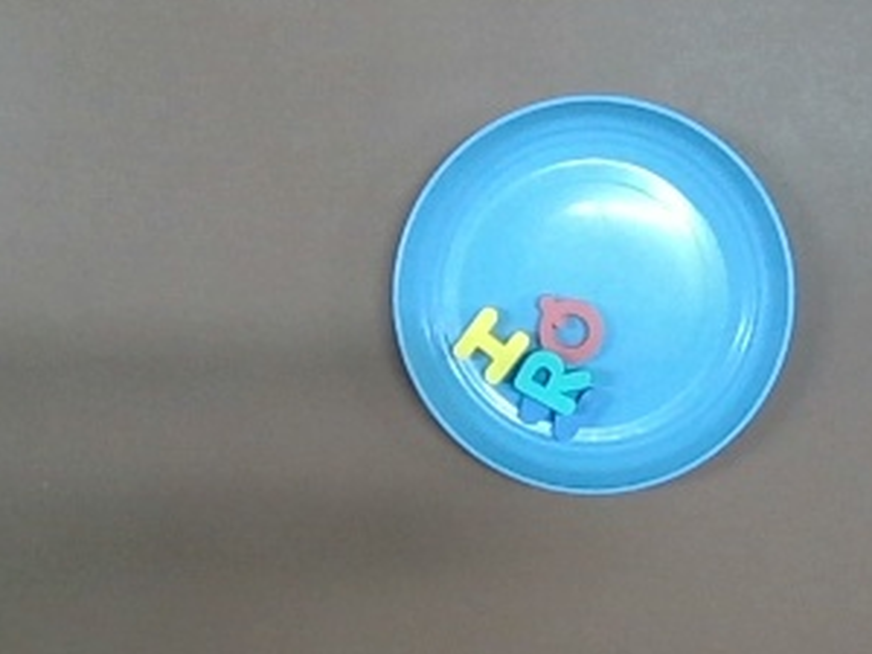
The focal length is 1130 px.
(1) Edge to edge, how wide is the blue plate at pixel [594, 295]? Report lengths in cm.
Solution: 19.7 cm wide.
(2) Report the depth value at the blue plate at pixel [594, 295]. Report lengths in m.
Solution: The camera is 0.573 m from the blue plate at pixel [594, 295].
